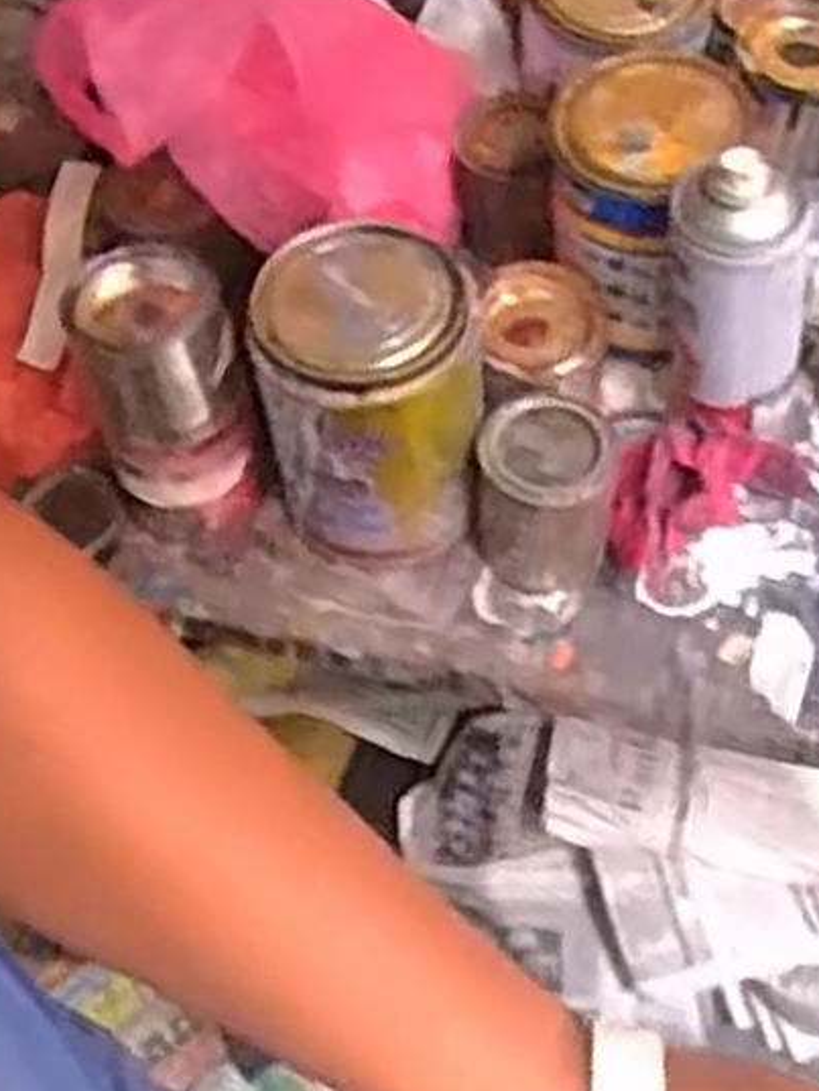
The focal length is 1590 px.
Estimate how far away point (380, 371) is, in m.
0.73
